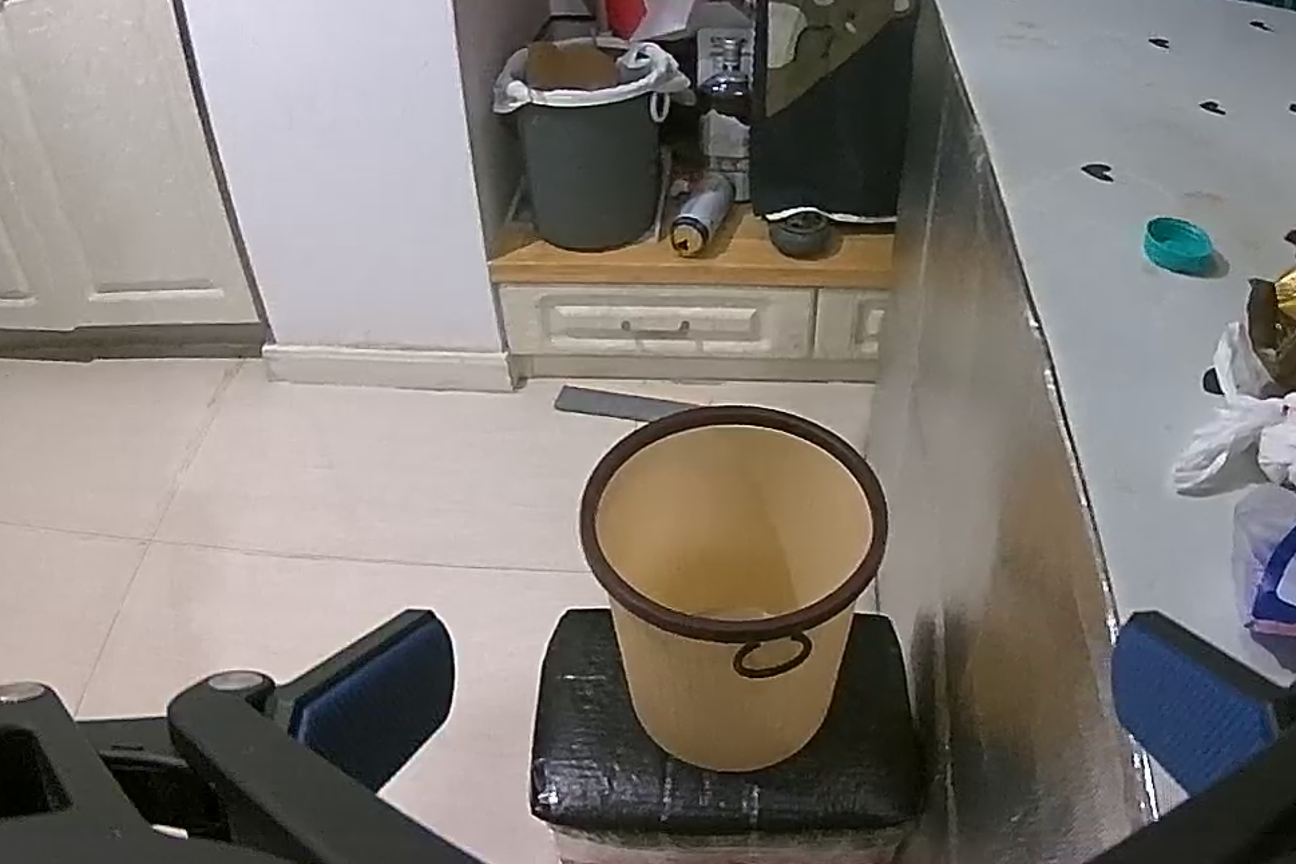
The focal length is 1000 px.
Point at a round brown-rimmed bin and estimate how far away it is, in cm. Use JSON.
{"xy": [736, 531], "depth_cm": 92.7}
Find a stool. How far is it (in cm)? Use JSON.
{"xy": [633, 815], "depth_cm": 84.1}
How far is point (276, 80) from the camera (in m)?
1.224
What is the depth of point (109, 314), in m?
1.521
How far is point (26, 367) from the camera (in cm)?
157.8
